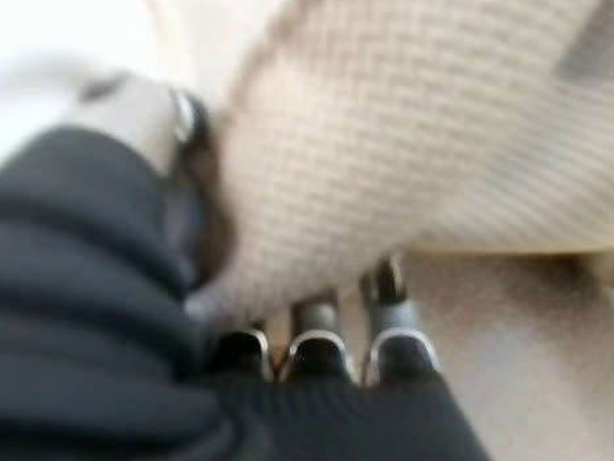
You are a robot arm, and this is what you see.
What's the depth of pixel x=246, y=170 in this frame?
=> about 0.092 m
Has pixel x=134, y=98 got more than 0.1 m of space between it and the camera? Write 1 for yes and 0 for no.
=> 0
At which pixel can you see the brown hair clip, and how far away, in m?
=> not in this picture
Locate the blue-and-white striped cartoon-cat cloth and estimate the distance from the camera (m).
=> not in frame
Find the beige cloth. Give the pixel, then the depth in m.
=> x=441, y=102, 0.082 m
